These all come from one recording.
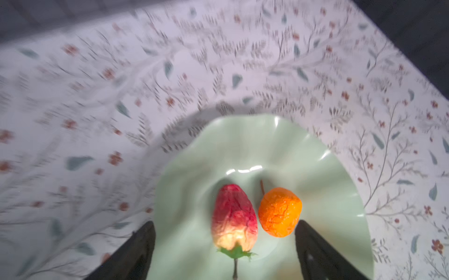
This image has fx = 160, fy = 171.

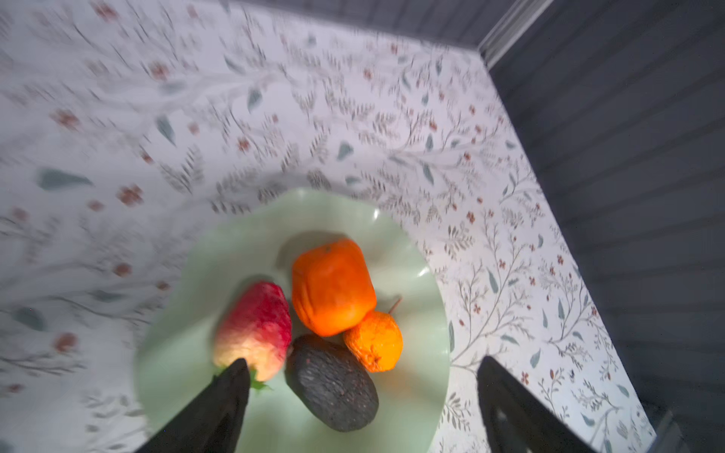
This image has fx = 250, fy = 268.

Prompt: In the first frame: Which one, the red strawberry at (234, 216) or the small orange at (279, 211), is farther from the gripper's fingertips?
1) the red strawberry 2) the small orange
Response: 2)

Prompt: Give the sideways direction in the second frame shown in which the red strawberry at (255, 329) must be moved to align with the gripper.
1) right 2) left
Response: 1)

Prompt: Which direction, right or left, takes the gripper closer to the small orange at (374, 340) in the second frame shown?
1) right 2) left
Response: 1)

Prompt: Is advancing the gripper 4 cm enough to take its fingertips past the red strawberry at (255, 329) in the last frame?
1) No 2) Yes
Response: 1)

